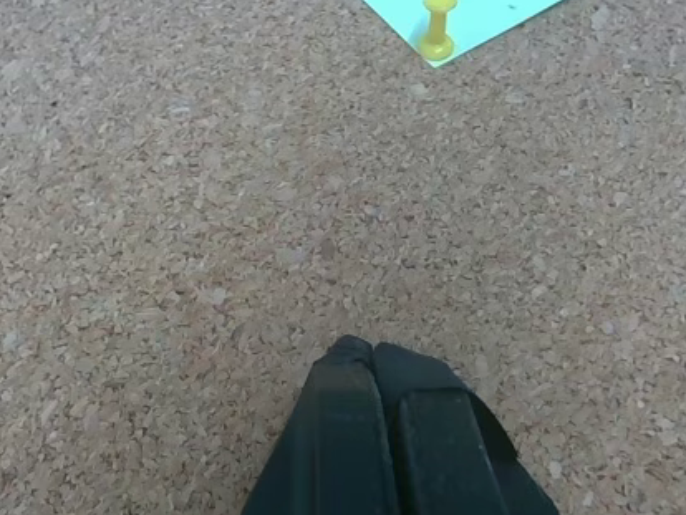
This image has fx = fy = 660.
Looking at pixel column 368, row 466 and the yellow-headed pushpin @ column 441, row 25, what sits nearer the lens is pixel column 368, row 466.
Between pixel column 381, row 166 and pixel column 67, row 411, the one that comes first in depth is pixel column 67, row 411.
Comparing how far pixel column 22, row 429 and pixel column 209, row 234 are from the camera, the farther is pixel column 209, row 234.
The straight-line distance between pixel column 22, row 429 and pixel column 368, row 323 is 6.0 cm.
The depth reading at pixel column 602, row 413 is 10.5 cm.
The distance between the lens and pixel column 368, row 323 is 11.3 cm.
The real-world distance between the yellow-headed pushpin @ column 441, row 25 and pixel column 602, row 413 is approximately 8.7 cm.
